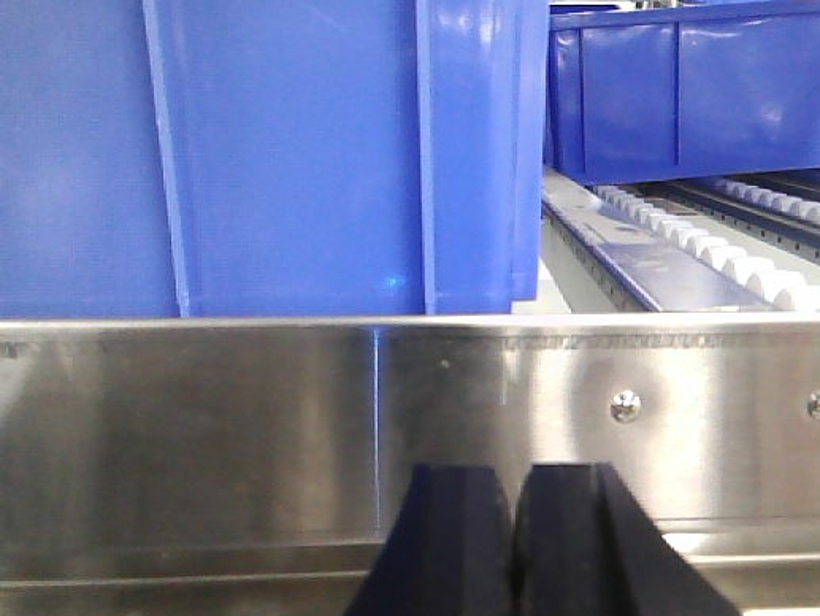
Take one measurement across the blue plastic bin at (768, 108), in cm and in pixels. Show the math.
Actual size ~ 17.1 cm
Edge pixels: (761, 3), (773, 168)
Size in the image = sqrt((773 - 761)**2 + (168 - 3)**2) = 165 px
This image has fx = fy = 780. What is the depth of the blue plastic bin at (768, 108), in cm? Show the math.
Depth = focal length * actual size / size in the image = 780 * 17.1 / 165 = 80.8 cm
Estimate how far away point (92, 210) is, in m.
0.226
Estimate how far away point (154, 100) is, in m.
0.215
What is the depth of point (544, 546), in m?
0.091
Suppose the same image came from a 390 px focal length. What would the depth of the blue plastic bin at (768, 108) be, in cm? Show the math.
Depth = focal length * actual size / size in the image = 390 * 17.1 / 165 = 40.4 cm
